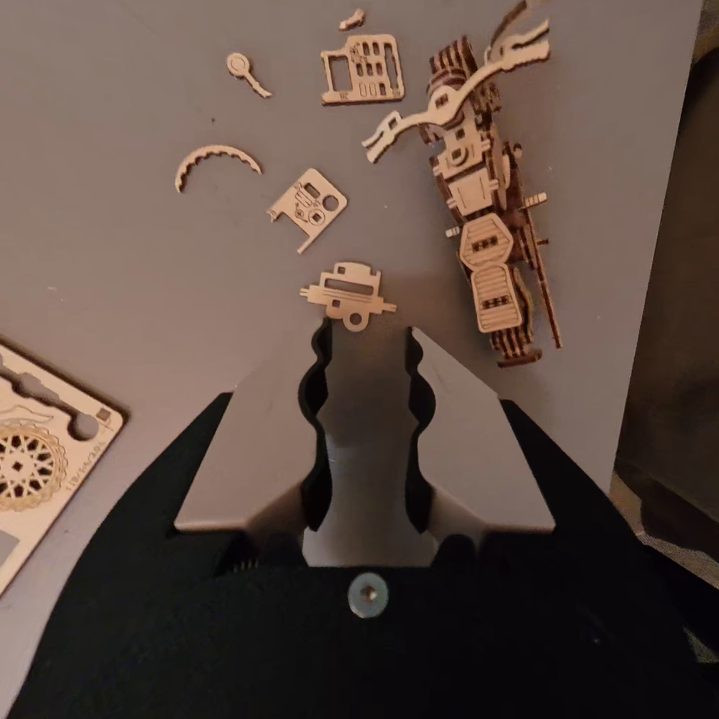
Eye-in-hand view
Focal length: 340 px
distance from camera to the point at (36, 493): 13.9 centimeters
the point at (126, 529) → the point at (205, 6) length: 20.1 centimeters
the point at (205, 257) z distance from camera: 14.9 centimeters
the point at (205, 6) depth value: 15.0 centimeters
the point at (261, 346) depth value: 15.2 centimeters
which farther the point at (303, 9) vs the point at (126, 529): the point at (303, 9)
measured depth of the point at (25, 506): 13.9 centimeters
